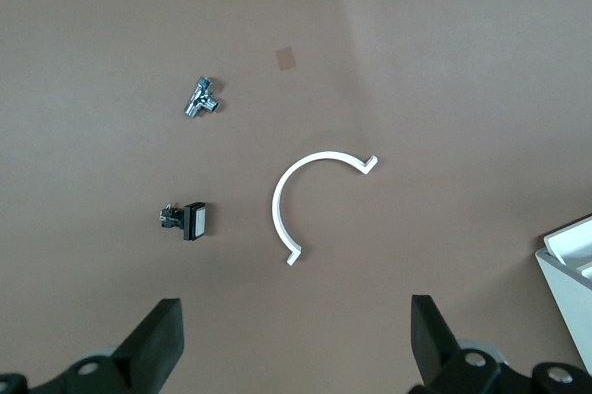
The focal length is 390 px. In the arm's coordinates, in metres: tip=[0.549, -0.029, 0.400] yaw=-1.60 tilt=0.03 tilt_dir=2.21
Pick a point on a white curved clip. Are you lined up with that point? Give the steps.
White curved clip: at (330, 154)
Going straight down, the gripper lands at: (323, 170)
Error right in the image ≈ 0.011 m
Error up in the image ≈ 0.024 m
Image right, in the arm's axes = (cos(yaw), sin(yaw)) = (cos(-1.60), sin(-1.60)) = (-0.029, -1.000)
Image up, in the arm's axes = (-sin(yaw), cos(yaw)) = (1.000, -0.029)
Move = error right × image right + error up × image up = 0.011 × (-0.029, -1.000) + 0.024 × (1.000, -0.029) = (0.024, -0.012) m
Goal = tip + move = (0.549, -0.029) + (0.024, -0.012) = (0.573, -0.041) m
Length of the move = √(0.024² + (-0.012)²) = 0.027 m
Lined up (within 0.02 m)? 0.027 ≥ 0.02, so no
